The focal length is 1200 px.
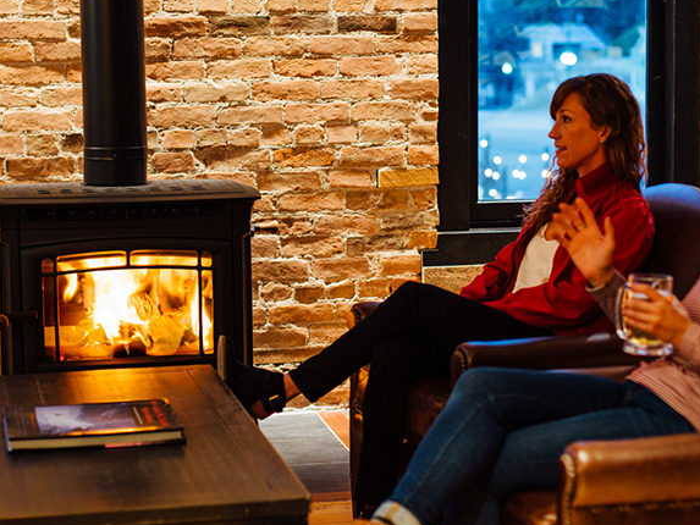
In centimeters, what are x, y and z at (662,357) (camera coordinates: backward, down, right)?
(-230, 18, 61)

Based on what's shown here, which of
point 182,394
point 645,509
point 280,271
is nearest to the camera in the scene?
point 645,509

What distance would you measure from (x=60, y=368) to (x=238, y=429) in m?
1.24

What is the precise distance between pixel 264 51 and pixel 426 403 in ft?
5.61

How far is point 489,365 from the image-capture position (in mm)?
2762

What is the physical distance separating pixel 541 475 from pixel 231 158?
7.30 ft

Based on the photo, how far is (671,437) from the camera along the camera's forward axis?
2.06m

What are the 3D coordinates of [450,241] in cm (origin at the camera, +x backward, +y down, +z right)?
(-435, -8, 37)

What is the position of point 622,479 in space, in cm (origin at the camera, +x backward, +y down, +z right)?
(-199, 36, 45)

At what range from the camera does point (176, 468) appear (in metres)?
2.19

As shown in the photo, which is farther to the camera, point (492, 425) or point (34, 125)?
point (34, 125)

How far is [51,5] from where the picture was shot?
13.2ft

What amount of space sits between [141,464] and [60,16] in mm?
2243

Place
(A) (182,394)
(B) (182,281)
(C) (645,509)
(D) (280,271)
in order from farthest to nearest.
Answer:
(D) (280,271)
(B) (182,281)
(A) (182,394)
(C) (645,509)

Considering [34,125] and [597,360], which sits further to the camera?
[34,125]

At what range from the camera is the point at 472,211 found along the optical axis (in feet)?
14.7

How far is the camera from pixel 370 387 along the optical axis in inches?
121

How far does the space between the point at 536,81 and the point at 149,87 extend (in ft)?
4.67

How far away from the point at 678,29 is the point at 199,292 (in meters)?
2.09

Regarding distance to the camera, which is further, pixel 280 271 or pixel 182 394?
pixel 280 271

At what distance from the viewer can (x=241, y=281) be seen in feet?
11.7

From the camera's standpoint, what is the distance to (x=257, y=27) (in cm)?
413

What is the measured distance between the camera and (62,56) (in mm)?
4041
